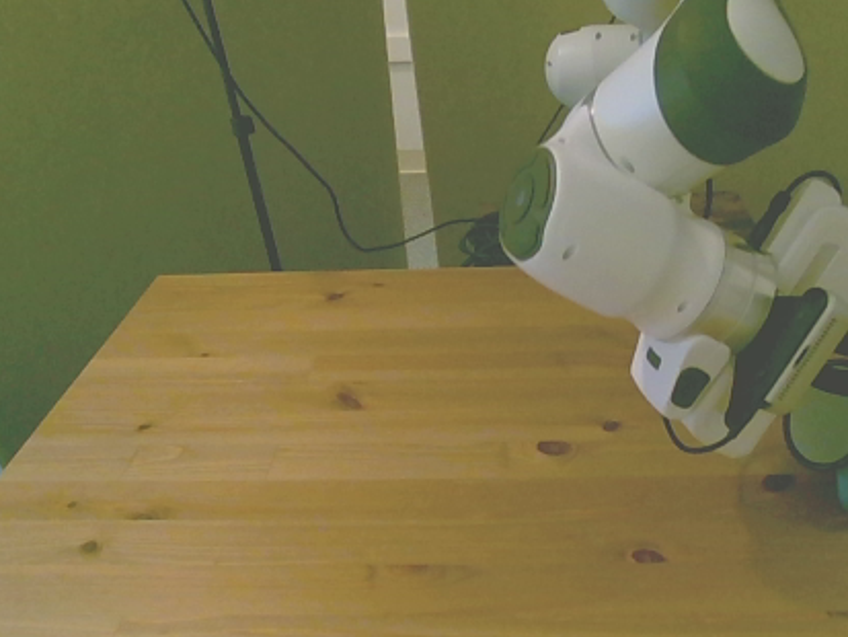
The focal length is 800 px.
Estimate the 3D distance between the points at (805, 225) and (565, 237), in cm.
17.3
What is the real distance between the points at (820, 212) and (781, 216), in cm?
2.5
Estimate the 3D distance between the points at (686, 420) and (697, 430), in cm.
1.4
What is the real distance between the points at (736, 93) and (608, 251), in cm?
11.2
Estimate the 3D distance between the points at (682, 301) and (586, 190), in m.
0.096
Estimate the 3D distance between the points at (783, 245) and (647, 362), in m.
0.122
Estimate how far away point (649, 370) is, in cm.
56.5
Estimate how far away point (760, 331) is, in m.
0.535
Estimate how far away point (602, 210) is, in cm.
46.7
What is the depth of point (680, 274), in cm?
49.3
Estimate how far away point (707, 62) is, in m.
0.442
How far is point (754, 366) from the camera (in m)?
0.565
